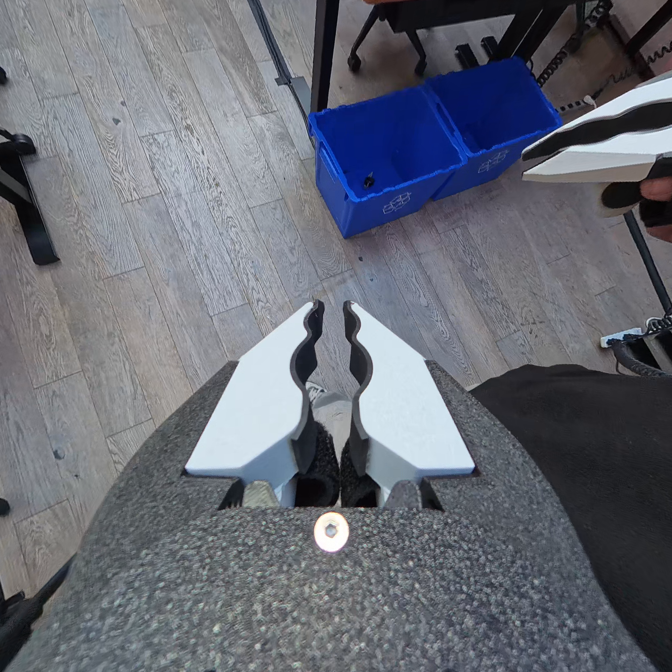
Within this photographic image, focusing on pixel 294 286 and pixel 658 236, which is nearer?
pixel 658 236

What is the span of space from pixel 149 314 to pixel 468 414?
132.9 cm

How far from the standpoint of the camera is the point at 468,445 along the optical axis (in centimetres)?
6.9

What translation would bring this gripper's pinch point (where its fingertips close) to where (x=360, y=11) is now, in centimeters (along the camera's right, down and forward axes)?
(13.9, -184.0, 146.0)

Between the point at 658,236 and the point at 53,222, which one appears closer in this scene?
the point at 658,236

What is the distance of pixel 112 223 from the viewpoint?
1.188 meters

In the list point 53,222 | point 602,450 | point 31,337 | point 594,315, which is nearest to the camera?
point 602,450

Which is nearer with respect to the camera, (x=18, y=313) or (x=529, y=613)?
(x=529, y=613)

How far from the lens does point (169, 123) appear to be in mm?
1311

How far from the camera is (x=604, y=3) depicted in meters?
1.678

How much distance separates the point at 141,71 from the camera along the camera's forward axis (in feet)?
4.398

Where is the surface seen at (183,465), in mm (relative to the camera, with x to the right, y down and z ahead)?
(-35, 29, 64)

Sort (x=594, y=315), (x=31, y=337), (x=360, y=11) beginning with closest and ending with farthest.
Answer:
(x=31, y=337) → (x=594, y=315) → (x=360, y=11)

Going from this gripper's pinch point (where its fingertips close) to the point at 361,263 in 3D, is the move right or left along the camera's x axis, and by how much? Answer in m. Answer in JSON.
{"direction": "right", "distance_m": 0.121}

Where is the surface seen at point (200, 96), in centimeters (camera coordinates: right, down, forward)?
(-65.4, -116.0, 136.3)

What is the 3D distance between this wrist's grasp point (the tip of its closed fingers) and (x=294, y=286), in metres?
1.137

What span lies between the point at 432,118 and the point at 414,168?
21.3cm

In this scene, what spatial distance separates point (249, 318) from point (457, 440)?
1.200 m

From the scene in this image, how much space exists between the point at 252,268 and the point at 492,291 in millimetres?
1156

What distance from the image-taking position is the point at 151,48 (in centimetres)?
137.2

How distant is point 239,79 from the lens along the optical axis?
141.3 centimetres

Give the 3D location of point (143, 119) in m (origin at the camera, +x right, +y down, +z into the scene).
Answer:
(-0.884, -0.995, 1.296)

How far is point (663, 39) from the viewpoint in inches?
69.53

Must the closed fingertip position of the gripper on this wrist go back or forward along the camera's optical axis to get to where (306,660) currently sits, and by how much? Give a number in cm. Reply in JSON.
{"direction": "back", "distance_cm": 11.5}

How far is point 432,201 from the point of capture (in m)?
1.450

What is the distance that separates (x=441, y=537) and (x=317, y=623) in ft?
0.077

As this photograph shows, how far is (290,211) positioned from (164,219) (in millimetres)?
545
